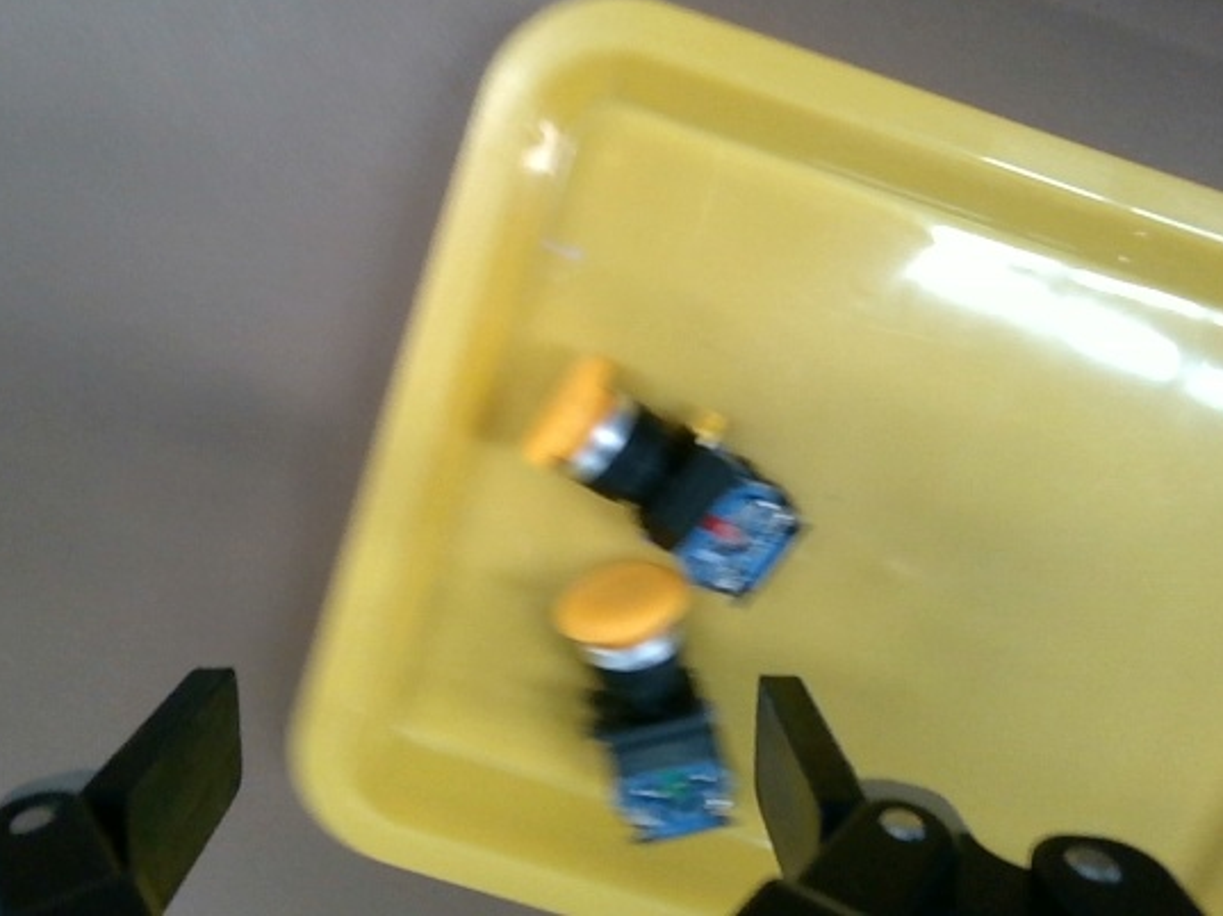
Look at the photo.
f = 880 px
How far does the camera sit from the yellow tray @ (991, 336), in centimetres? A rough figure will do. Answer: 27 cm
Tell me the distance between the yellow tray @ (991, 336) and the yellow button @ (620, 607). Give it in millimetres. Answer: 141 mm
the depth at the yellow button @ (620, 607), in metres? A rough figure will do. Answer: 0.26 m
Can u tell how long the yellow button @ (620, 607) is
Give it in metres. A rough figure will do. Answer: 0.04 m
